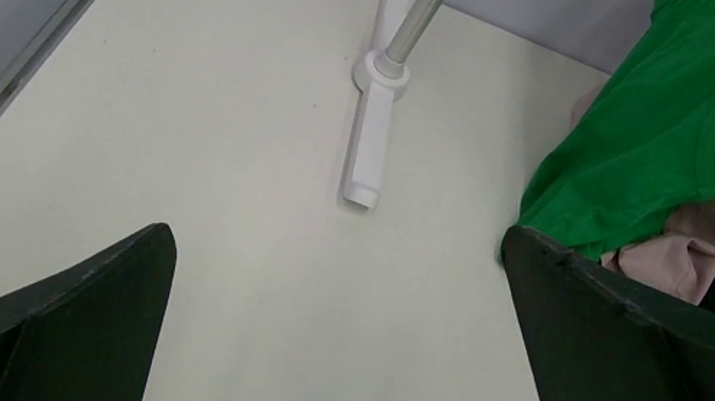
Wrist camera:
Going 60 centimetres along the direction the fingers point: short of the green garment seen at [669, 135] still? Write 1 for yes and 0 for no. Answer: 0
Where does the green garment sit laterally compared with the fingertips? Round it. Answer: Should be 27 centimetres to the right.
